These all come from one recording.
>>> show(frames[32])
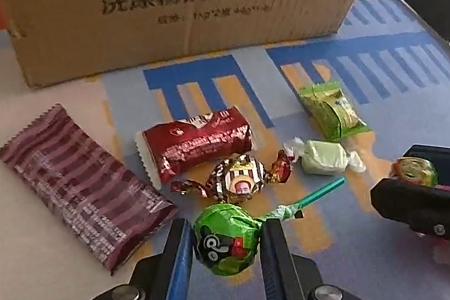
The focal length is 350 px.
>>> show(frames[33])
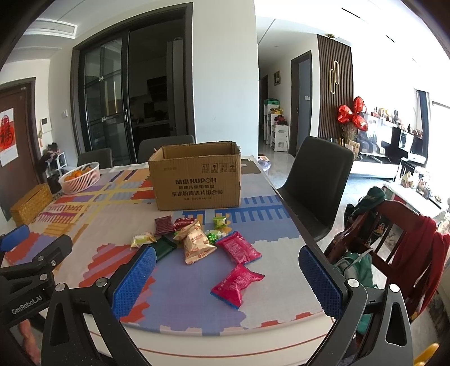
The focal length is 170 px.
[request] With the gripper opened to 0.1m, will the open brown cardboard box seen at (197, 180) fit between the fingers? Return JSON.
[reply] {"estimate": false}
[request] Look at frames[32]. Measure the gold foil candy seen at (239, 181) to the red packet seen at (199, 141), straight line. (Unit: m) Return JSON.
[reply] {"estimate_m": 0.028}
